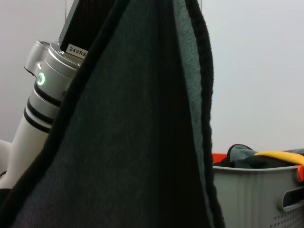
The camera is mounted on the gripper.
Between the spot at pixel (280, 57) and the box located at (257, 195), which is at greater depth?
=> The spot at pixel (280, 57) is deeper.
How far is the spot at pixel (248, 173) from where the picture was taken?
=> 40.4 cm or so.
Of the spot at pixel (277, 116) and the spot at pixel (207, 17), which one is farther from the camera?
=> The spot at pixel (207, 17) lies farther out.
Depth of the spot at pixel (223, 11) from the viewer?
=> Looks like 83.4 cm.
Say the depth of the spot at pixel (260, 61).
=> Roughly 71.2 cm.
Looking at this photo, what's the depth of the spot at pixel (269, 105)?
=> The depth is 67.7 cm.
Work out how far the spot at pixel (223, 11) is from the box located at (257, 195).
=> It comes to 59.5 cm.
